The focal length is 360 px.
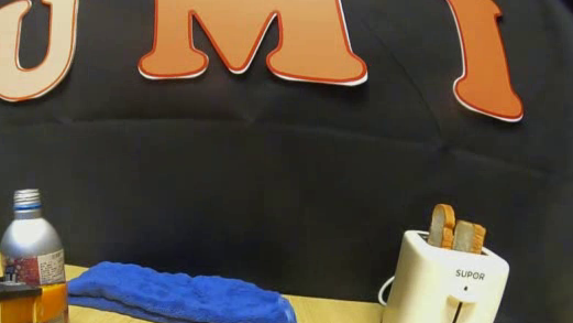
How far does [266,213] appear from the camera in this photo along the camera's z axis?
536 mm

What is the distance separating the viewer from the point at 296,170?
0.530 m

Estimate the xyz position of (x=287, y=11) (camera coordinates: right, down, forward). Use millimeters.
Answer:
(30, -265, 513)

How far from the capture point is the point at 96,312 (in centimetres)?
38.4

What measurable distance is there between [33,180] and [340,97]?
573mm

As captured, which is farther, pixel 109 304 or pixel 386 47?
pixel 386 47

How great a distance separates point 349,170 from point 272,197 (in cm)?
12.9

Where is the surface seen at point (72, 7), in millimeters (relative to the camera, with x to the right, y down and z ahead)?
(-359, -376, 543)

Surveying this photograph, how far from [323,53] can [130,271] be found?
0.496 meters

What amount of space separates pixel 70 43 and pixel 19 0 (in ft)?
0.793

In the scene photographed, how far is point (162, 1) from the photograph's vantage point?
1.745 ft

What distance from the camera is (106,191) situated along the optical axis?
54.0 cm

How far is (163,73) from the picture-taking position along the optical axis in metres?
0.535

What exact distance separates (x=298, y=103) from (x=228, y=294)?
0.340 meters

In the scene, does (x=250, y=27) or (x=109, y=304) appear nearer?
(x=109, y=304)

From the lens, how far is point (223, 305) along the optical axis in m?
0.433

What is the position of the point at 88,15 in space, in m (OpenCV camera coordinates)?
(-0.321, -0.336, 0.541)

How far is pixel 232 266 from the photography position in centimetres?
54.4

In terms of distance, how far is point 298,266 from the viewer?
544 millimetres

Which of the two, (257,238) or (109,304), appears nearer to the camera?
(109,304)

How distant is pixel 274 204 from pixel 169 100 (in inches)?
9.64
